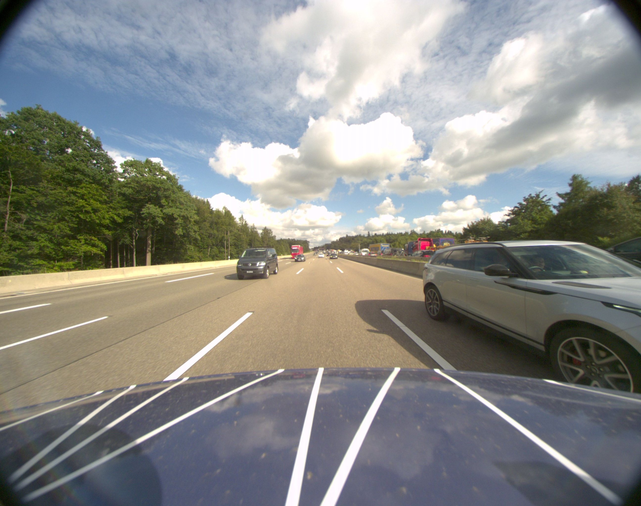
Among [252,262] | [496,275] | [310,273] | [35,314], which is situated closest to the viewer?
[496,275]

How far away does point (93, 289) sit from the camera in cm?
1240

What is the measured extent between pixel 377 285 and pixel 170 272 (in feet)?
64.8

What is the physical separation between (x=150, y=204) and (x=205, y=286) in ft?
153

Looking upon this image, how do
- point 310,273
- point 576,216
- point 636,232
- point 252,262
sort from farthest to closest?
point 576,216 > point 636,232 > point 310,273 > point 252,262

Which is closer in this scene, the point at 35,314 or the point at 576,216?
the point at 35,314

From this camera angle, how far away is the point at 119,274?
52.7 ft

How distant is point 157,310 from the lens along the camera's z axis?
7084 mm

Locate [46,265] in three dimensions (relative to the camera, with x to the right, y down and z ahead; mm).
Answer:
(-38255, 1389, 31329)

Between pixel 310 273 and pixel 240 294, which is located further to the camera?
pixel 310 273

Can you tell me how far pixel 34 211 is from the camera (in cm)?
3039

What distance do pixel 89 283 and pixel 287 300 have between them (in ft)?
46.6

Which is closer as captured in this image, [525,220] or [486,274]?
[486,274]

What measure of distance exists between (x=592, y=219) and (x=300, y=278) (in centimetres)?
4073

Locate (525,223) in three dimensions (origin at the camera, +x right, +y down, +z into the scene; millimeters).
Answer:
(35325, -5495, 39036)

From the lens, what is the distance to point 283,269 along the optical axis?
23787 millimetres

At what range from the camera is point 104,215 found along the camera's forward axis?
3493cm

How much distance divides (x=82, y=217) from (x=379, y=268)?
43123mm

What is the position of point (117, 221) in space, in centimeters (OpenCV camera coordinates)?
(-4332, -707, 4764)

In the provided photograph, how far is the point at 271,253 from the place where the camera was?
1582cm

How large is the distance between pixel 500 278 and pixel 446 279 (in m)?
0.91

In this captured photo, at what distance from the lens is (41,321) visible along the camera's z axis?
6.17 meters

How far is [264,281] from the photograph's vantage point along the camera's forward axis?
45.2ft
